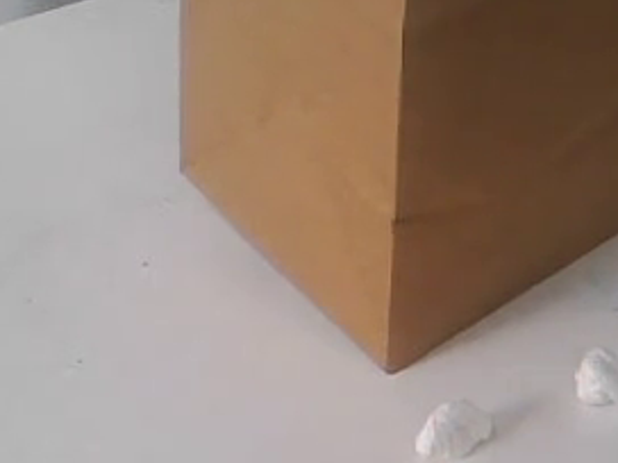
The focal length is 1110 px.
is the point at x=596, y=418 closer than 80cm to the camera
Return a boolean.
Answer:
true
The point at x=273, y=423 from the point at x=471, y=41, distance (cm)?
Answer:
~14.8cm
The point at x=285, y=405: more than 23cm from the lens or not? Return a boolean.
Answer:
true
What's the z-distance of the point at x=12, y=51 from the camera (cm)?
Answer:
~73.4cm
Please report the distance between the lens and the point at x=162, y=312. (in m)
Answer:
~0.462m
